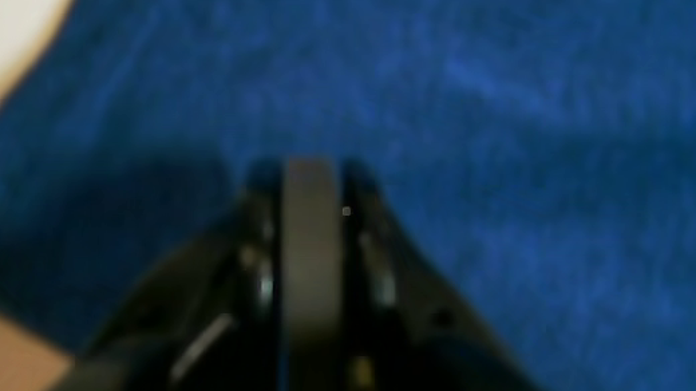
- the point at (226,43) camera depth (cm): 16.0
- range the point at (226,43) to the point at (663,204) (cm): 10.0
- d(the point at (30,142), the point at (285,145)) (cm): 5.5
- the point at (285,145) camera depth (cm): 15.6
